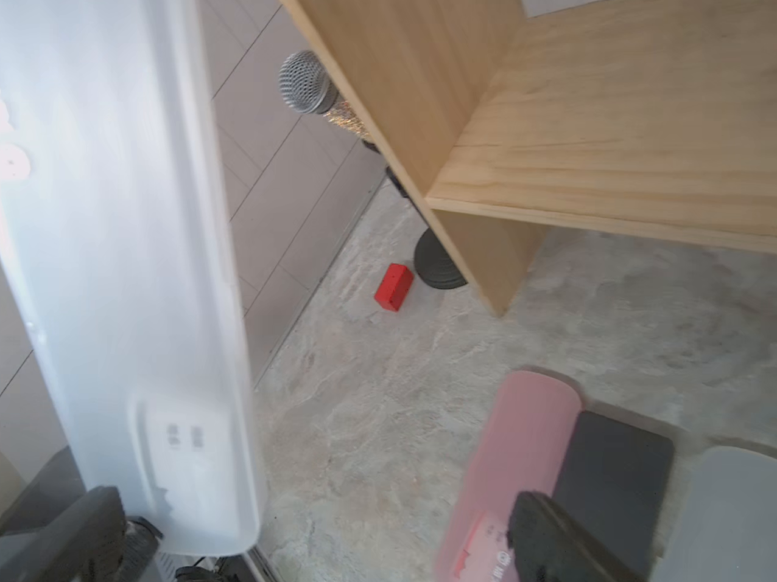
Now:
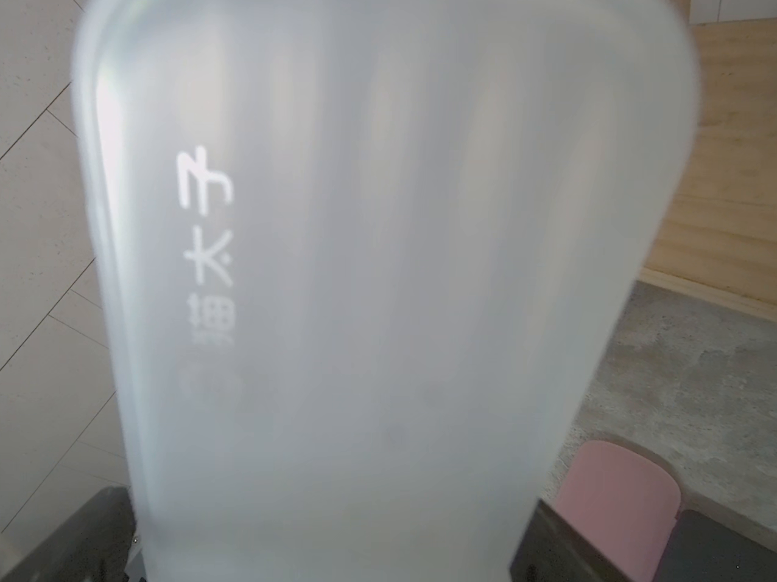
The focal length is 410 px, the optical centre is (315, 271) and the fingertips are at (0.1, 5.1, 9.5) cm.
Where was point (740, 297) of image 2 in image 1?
[573, 216]
